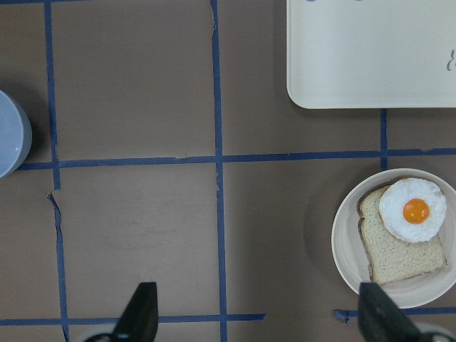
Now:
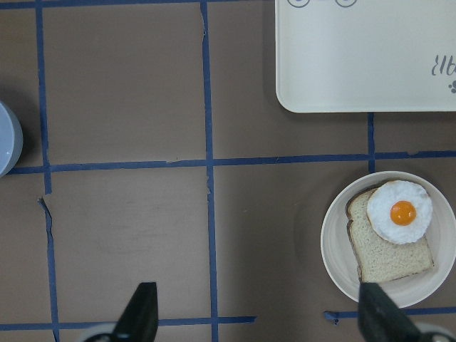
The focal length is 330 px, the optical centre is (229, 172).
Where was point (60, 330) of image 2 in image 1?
[69, 326]
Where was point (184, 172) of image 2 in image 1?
[193, 168]
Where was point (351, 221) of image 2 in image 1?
[363, 219]
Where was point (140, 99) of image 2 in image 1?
[149, 94]
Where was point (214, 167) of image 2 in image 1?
[224, 164]
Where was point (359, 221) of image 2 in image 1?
[371, 219]
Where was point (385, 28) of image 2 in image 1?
[399, 21]
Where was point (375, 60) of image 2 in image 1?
[389, 54]
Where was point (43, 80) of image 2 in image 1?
[51, 75]
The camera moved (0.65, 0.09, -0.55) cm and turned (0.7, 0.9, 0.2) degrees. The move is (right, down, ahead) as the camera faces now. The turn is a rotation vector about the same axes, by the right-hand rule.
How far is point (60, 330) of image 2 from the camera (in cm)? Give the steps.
Match in image 1: (69, 326)
Lens distortion: small
Corrected for the turn = (69, 326) rotated by (-0.7, -0.9, -0.2) degrees = (62, 333)
Disparity in y = 333 − 330 = 3 px, too small to triangulate
Depth ≈ 50.1 cm
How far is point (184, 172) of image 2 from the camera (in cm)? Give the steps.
Match in image 1: (193, 168)
Lens distortion: small
Corrected for the turn = (193, 168) rotated by (-0.7, -0.9, -0.2) degrees = (188, 172)
Disparity in x = 188 − 184 = 4 px, too small to triangulate
Depth ≈ 49.4 cm
